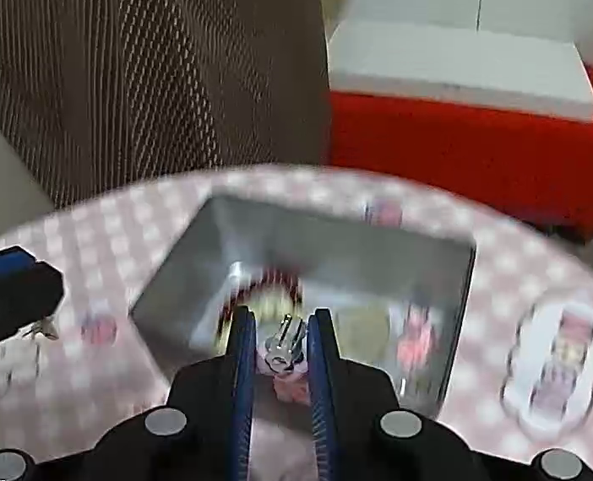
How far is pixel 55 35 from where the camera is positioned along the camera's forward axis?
671 millimetres

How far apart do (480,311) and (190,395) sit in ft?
0.782

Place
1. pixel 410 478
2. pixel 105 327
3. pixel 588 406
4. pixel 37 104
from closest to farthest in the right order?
pixel 410 478, pixel 588 406, pixel 105 327, pixel 37 104

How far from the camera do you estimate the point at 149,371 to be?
28.5 cm

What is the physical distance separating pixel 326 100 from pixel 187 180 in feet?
2.366

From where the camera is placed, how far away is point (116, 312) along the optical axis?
316 mm

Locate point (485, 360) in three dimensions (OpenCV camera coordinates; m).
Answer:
(0.104, 0.068, 0.272)

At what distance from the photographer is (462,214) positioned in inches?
13.65

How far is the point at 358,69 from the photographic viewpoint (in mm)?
1097

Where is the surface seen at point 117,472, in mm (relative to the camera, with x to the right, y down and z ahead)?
(-26, 35, 69)

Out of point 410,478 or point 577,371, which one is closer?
point 410,478

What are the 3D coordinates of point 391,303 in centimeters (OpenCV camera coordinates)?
(5.5, 3.7, 29.7)

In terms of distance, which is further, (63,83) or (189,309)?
(63,83)

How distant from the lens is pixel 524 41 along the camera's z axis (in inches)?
45.36

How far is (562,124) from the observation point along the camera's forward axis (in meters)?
0.987

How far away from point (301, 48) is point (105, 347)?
30.12 inches

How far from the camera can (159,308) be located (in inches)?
9.96

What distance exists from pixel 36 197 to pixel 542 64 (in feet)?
3.867

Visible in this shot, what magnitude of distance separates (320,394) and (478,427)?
0.188 meters

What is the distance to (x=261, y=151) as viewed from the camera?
2.852 ft

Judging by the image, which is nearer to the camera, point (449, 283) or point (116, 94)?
point (449, 283)

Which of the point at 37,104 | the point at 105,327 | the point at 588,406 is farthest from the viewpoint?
the point at 37,104

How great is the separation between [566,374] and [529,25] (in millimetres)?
1182
